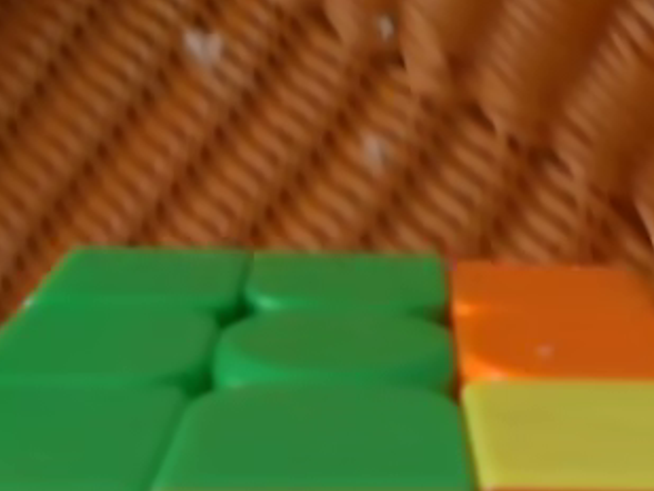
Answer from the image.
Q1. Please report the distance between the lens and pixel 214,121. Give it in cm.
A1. 32.0

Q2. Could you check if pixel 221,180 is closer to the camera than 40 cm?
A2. Yes

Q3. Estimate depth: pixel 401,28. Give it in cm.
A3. 30.2

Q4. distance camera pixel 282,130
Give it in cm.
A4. 31.7

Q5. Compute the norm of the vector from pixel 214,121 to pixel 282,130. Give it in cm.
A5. 1.8

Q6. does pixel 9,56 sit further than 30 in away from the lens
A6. No

